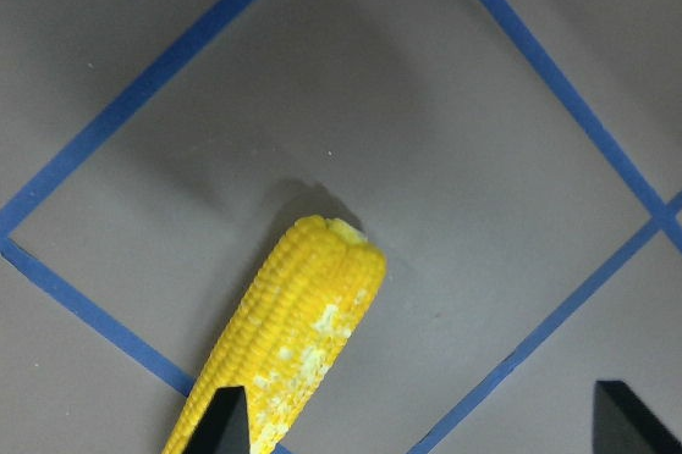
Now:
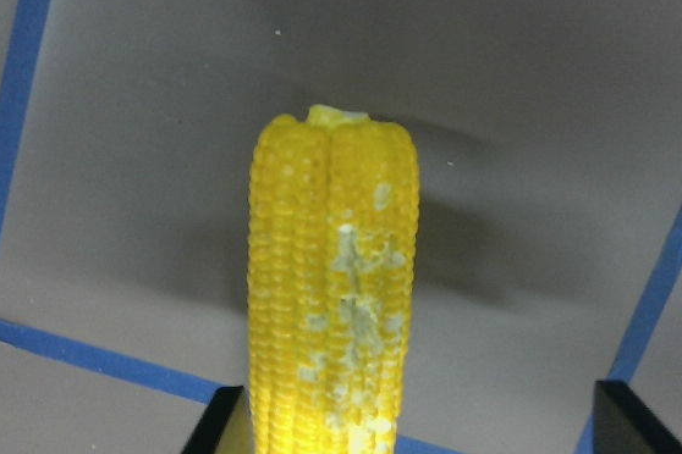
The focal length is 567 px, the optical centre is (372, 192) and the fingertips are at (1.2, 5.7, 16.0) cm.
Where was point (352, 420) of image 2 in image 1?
[272, 420]
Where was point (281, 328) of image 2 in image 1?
[257, 348]
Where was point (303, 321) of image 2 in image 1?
[276, 350]
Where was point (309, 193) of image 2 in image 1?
[322, 278]
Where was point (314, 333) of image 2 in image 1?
[279, 360]
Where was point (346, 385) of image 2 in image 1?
[281, 398]
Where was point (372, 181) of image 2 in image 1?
[359, 286]
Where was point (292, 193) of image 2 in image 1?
[310, 273]
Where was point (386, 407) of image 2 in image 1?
[291, 418]
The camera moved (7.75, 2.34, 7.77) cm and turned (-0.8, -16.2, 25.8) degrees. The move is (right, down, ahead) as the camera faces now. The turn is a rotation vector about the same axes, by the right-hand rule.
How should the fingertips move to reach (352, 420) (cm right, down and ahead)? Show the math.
In image 1: (272, 420)
Lens distortion: small
Without the rotation = (272, 420) rotated by (0.8, 16.2, -25.8) degrees = (537, 400)
Disparity in x = 537 - 352 = 185 px
Pixels from centre = 537 - 372 = 165 px
Depth = (focal length * move right - pixels from centre * move ahead) / disparity = (567 * 7.75 - 165 * 7.77) / 185 = (4394.25 - 1282.05) / 185 = 3112.2 / 185 = 16.8 cm
Right of the camera = (x - centre x) * depth / focal length = (352 - 372) * 16.8 / 567 = -0.6 cm
Down from the camera = (y - centre y) * depth / focal length = (420 - 192) * 16.8 / 567 = 6.8 cm
Offset = (right, down, depth) - fingertips = (-0.6, 6.8, 16.8) - (1.2, 5.7, 16.0) = (-1.8, 1.1, 0.8) cm
Would the fingertips close on that exact spot? maybe
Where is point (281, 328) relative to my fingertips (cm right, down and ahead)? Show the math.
In image 1: (257, 348)
Lens distortion: small
Without the rotation = (257, 348) rotated by (0.8, 16.2, -25.8) degrees = (491, 338)
Disparity in x = 491 - 281 = 210 px
Pixels from centre = 491 - 372 = 119 px
Depth = (focal length * move right - pixels from centre * move ahead) / disparity = (567 * 7.75 - 119 * 7.77) / 210 = (4394.25 - 924.63) / 210 = 3469.62 / 210 = 16.5 cm
Right of the camera = (x - centre x) * depth / focal length = (281 - 372) * 16.5 / 567 = -2.6 cm
Down from the camera = (y - centre y) * depth / focal length = (328 - 192) * 16.5 / 567 = 4.0 cm
Offset = (right, down, depth) - fingertips = (-2.6, 4.0, 16.5) - (1.2, 5.7, 16.0) = (-3.8, -1.7, 0.5) cm
Would the fingertips close on that exact spot? maybe
